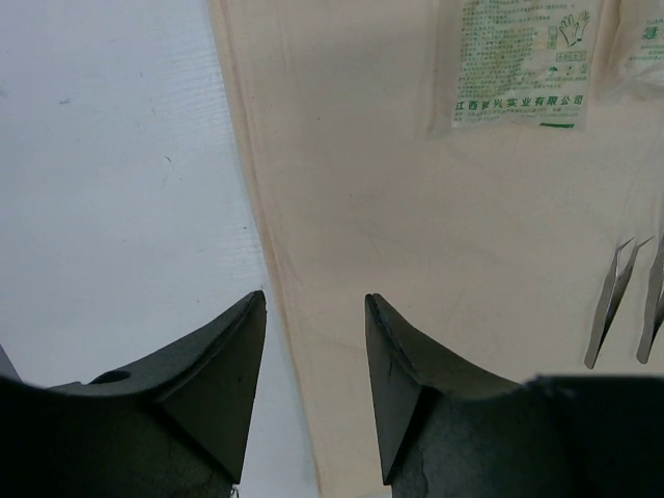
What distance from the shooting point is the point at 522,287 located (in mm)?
299

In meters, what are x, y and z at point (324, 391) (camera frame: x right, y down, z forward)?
(-0.005, 0.117, 0.345)

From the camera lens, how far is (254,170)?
272mm

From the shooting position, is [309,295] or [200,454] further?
[309,295]

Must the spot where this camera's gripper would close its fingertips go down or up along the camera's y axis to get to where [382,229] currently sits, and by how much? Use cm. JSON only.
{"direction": "up", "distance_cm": 3.4}

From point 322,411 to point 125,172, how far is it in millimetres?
246

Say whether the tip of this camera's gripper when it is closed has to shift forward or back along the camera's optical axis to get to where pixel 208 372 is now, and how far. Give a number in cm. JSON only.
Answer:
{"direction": "back", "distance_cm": 6.8}

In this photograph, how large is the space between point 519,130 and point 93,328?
13.77 inches

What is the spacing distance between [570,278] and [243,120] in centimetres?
25.5

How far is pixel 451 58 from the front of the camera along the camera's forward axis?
238mm

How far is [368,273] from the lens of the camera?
300 millimetres

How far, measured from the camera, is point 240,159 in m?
0.27

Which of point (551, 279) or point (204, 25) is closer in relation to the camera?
point (204, 25)

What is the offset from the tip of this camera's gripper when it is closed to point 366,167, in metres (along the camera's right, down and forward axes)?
(0.029, -0.074, 0.119)

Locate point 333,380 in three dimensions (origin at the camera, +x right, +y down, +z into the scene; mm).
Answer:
(3, 105, 339)

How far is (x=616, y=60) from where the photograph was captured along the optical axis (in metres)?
0.23

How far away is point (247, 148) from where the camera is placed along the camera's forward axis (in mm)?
267

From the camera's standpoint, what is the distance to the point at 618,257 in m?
0.29

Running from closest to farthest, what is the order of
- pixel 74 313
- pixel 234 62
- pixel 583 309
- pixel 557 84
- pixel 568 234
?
pixel 557 84 → pixel 234 62 → pixel 568 234 → pixel 583 309 → pixel 74 313

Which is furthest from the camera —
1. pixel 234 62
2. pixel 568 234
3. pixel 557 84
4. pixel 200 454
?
pixel 568 234

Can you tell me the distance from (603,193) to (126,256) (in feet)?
1.11

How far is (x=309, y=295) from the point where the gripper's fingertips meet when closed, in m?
0.16

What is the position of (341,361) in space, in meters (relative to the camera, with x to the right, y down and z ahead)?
(0.010, 0.088, 0.332)

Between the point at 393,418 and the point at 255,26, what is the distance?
0.23 meters

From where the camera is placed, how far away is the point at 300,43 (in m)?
0.24

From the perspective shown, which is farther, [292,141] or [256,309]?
[292,141]

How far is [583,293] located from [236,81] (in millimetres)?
285
